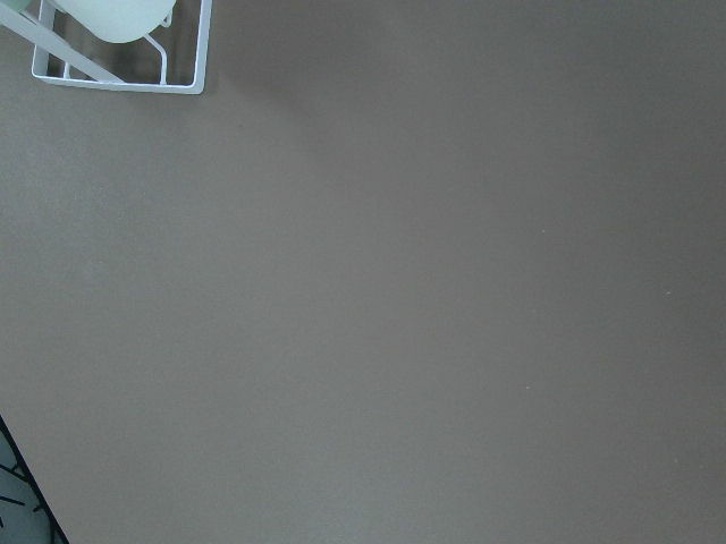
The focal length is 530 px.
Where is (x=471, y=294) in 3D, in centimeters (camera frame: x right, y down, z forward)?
(7.6, 1.3, 37.0)

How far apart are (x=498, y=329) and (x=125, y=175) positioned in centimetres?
30.0

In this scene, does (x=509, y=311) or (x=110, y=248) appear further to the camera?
(x=110, y=248)

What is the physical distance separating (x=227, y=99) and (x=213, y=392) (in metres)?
0.22

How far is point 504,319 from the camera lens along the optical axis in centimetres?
36.7

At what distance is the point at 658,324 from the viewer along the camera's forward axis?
0.35m

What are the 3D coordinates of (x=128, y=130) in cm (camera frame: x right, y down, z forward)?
(-17.9, -11.0, 40.2)

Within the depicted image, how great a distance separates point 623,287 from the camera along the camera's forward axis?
1.173 feet

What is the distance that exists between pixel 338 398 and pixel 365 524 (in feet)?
0.30

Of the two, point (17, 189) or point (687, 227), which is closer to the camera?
point (687, 227)

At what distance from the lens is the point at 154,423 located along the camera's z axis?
399 millimetres

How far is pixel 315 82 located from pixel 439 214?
0.434 feet

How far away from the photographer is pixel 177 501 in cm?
39.6

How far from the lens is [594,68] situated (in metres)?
0.36

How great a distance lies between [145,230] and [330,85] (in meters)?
0.18

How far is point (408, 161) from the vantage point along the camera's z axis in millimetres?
376

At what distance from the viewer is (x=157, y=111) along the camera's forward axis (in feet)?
1.31

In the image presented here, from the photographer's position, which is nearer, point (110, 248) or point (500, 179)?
point (500, 179)

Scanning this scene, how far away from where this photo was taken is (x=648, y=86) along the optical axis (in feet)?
1.17

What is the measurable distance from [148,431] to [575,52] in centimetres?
41.3

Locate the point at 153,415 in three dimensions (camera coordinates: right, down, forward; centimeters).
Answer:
(-15.9, 10.6, 39.9)
